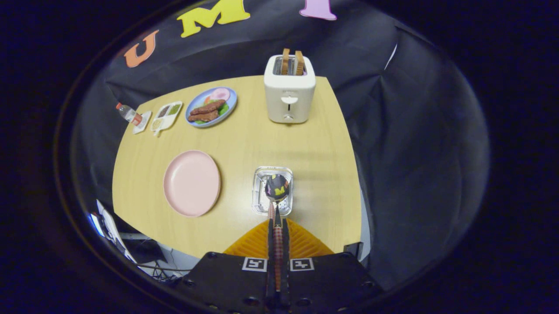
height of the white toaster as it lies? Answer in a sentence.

In this pose, the height of the white toaster is 175 mm.

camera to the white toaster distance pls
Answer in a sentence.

Relative to the camera, the white toaster sits at a depth of 291 mm.

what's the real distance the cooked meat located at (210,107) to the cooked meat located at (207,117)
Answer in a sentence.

In the real scene, the cooked meat located at (210,107) and the cooked meat located at (207,117) are separated by 46 mm, point to point.

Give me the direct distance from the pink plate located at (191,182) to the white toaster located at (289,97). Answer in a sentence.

Going straight from the pink plate located at (191,182) to the white toaster located at (289,97) covers 369 mm.

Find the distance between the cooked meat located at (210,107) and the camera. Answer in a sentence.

Seen from the camera, the cooked meat located at (210,107) lies at a depth of 395 mm.

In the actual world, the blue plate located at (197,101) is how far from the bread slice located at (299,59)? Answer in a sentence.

The Euclidean distance from the blue plate located at (197,101) to the bread slice located at (299,59) measures 418 mm.

